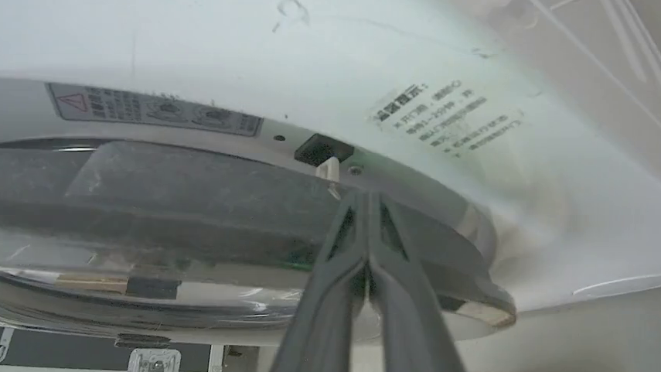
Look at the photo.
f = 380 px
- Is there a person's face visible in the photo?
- No, there isn't.
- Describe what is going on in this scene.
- A gripper is reaching towards the partly open round door of a white front-loading washing machine. A small light-coloured latch sticks out from the door near a dark slot in the machine's body. Printed labels with Chinese text are on the white front panel.
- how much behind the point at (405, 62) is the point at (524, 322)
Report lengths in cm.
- Approx. 46.1 centimeters.
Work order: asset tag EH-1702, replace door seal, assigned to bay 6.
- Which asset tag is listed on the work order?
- The asset tag listed is EH-1702.
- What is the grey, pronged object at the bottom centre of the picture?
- It is the gripper, with its narrow fingers pointing into the scene.
